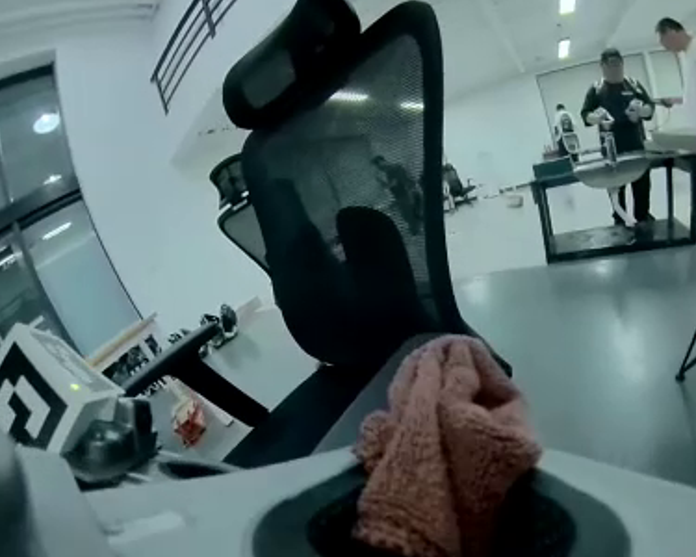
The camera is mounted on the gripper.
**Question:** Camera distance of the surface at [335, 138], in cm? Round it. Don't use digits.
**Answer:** Forty-three centimetres

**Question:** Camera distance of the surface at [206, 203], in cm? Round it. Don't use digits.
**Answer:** Four hundred four centimetres

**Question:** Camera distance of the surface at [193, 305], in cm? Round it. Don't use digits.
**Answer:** Three hundred seventy-four centimetres

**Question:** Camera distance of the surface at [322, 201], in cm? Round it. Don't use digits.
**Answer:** Forty-eight centimetres

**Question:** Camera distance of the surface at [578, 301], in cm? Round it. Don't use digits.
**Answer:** One hundred two centimetres

